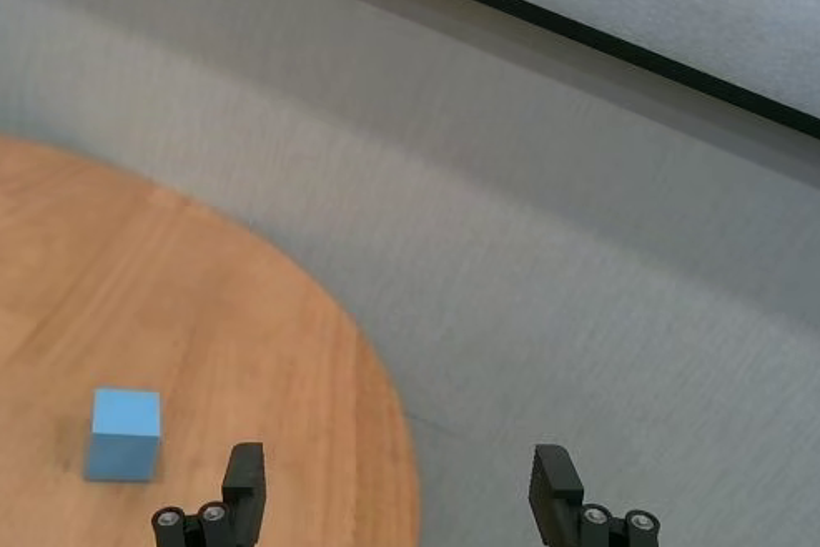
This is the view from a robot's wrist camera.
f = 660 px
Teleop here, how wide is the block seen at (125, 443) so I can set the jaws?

~2.9 cm

